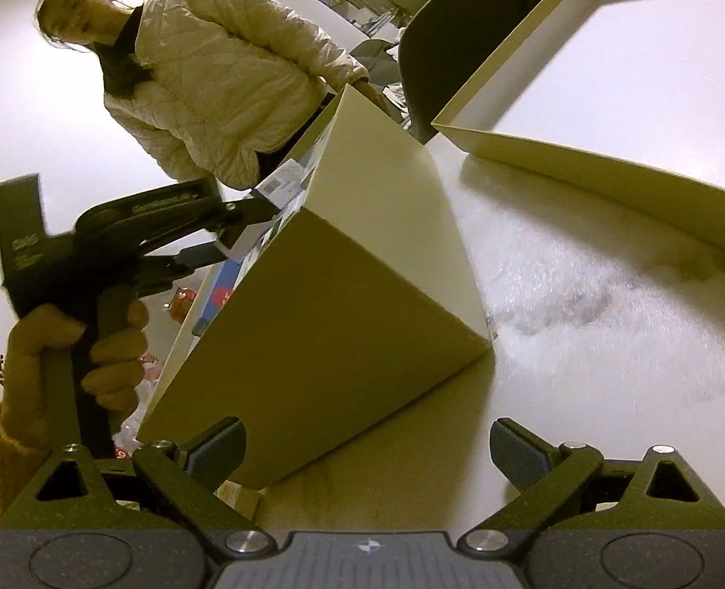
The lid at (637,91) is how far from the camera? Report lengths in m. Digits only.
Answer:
0.190
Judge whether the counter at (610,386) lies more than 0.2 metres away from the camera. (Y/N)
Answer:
N
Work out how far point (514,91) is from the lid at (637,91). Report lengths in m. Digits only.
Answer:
0.148
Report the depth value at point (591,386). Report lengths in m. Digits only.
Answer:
0.138
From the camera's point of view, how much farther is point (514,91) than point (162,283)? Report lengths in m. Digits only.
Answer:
0.070
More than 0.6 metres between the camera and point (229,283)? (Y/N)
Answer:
N
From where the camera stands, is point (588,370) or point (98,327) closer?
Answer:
point (588,370)
